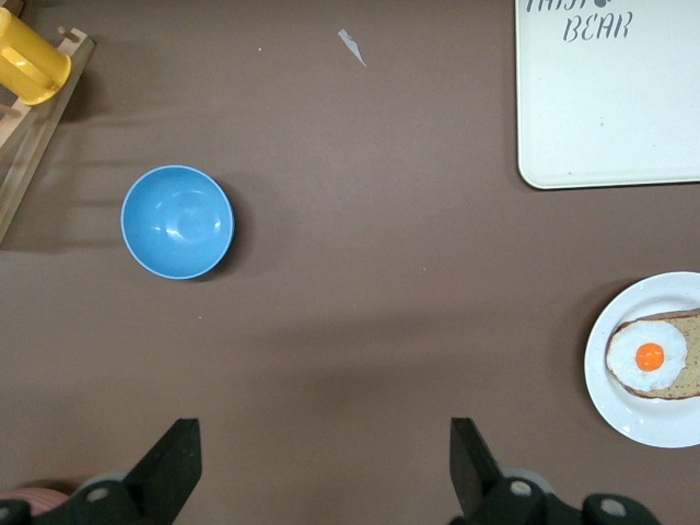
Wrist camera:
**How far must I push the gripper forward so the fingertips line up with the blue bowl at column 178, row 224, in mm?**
384

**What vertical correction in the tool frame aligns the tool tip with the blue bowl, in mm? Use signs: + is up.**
83

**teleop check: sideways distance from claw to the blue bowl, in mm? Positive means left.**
214

